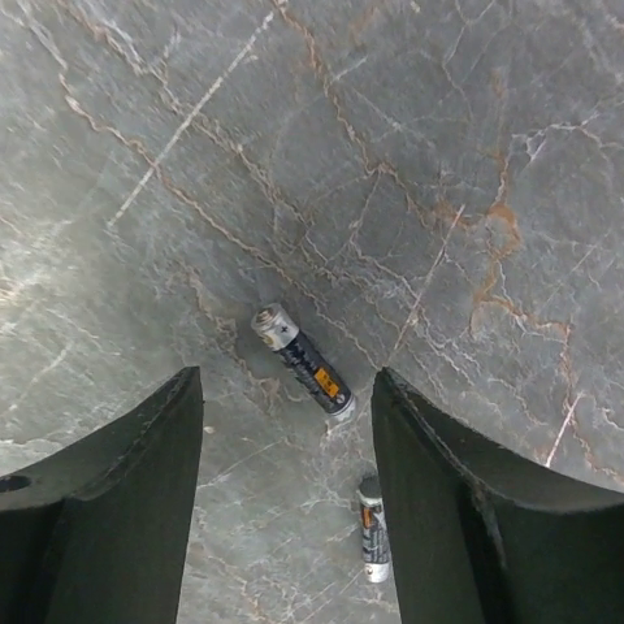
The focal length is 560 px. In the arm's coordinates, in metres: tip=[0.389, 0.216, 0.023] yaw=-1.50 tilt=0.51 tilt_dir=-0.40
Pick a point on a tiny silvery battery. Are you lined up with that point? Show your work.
Tiny silvery battery: at (286, 341)
Going straight down, the gripper lands at: (283, 368)
Gap right in the picture ≈ 0.002 m
Gap up in the picture ≈ 0.008 m
Picture right, in the arm's axes = (cos(yaw), sin(yaw)) = (cos(-1.50), sin(-1.50)) = (0.071, -0.997)
Picture up, in the arm's axes = (-sin(yaw), cos(yaw)) = (0.997, 0.071)
Move = gap right × picture right + gap up × picture up = 0.002 × (0.071, -0.997) + 0.008 × (0.997, 0.071) = (0.008, -0.001) m
New position = tip + move = (0.389, 0.216) + (0.008, -0.001) = (0.397, 0.215) m
Length of the move = √(0.008² + (-0.001)²) = 0.008 m
Lined up (within 0.02 m)? 0.008 < 0.02, so yes
